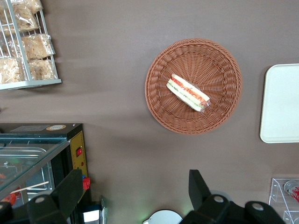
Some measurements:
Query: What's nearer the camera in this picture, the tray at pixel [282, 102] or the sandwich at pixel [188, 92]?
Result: Looks like the sandwich.
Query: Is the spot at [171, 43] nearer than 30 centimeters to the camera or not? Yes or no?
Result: No.
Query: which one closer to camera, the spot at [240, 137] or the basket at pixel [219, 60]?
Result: The closer one is the basket at pixel [219, 60].
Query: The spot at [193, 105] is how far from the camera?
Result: Roughly 50.3 centimeters.
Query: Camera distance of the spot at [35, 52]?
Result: 55.5 centimeters or so.
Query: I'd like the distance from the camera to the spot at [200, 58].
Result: About 56.9 centimeters.
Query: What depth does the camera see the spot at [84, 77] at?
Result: 61.5 centimeters from the camera.
